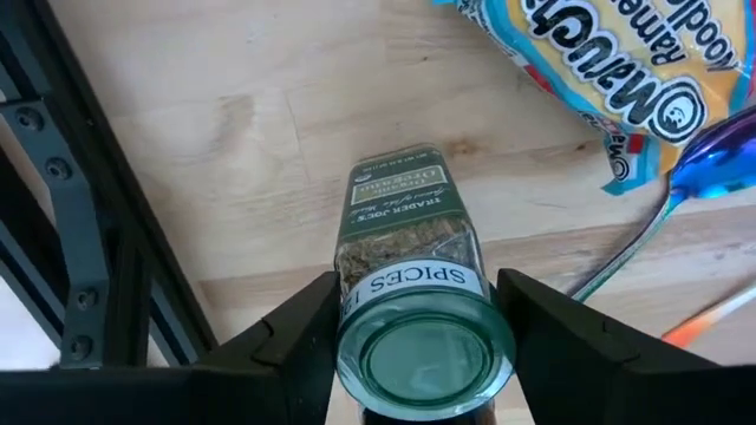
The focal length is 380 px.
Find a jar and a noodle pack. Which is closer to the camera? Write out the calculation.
Jar: at (412, 294), depth ≈ 8.1 cm
Noodle pack: at (614, 71), depth ≈ 12.2 cm
Compare the depths: 8.1 < 12.2
Closer: jar
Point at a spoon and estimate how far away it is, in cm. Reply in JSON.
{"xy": [721, 159], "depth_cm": 16.0}
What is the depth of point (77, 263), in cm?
15.6
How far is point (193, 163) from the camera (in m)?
0.183
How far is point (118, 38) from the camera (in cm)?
15.8
